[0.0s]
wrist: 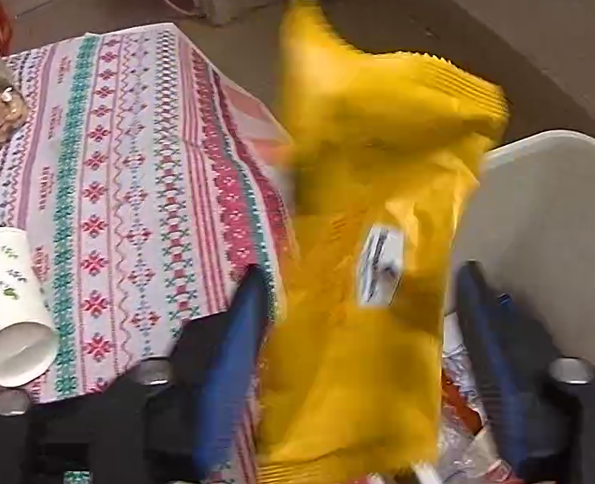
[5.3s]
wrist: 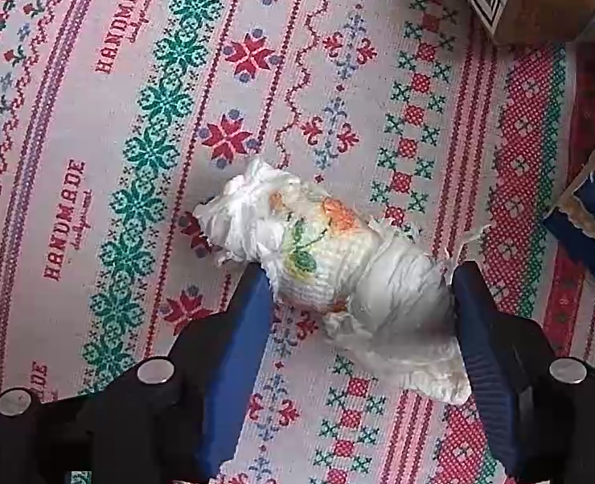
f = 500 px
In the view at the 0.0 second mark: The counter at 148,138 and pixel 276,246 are 13 cm apart.
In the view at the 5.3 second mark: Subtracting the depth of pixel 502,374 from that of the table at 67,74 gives 7 cm.
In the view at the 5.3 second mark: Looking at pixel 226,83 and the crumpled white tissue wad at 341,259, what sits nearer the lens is the crumpled white tissue wad at 341,259.
